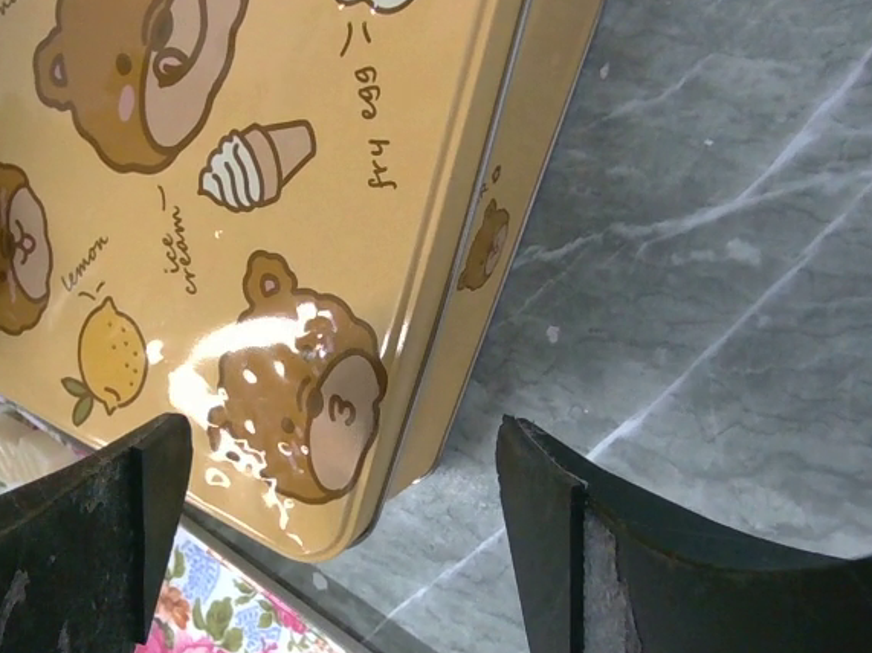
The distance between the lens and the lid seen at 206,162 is 17.6 cm.
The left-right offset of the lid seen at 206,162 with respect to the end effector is 3.8 cm left.
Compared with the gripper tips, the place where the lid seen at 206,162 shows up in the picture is higher.
